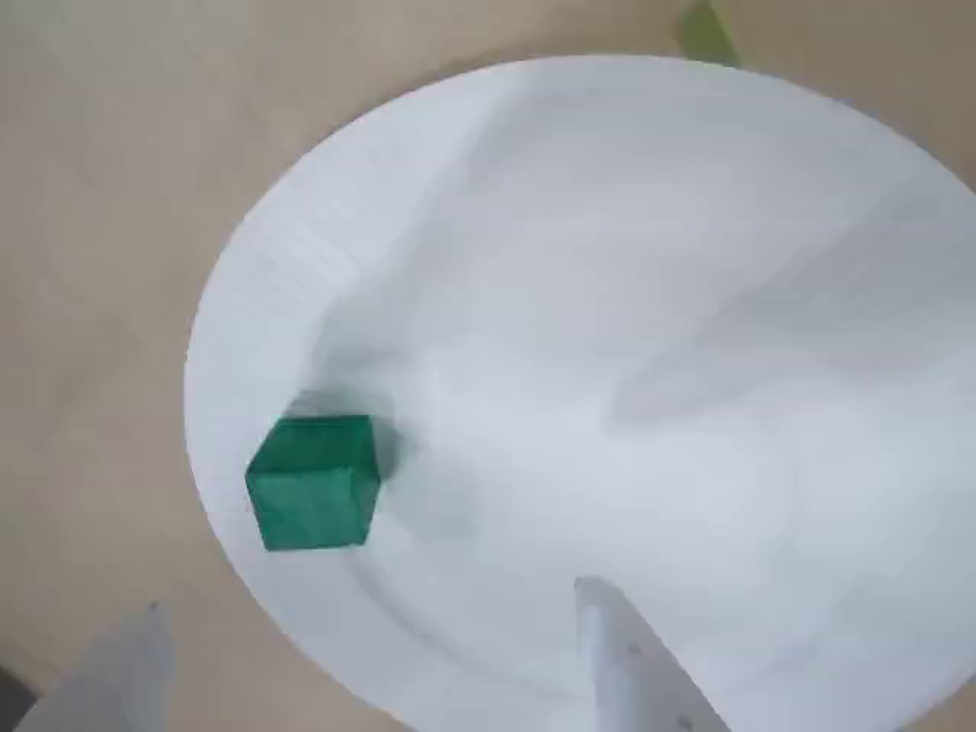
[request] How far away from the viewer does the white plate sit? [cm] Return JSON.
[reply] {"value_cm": 8.9}
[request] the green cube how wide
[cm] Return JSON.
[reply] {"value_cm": 2.8}
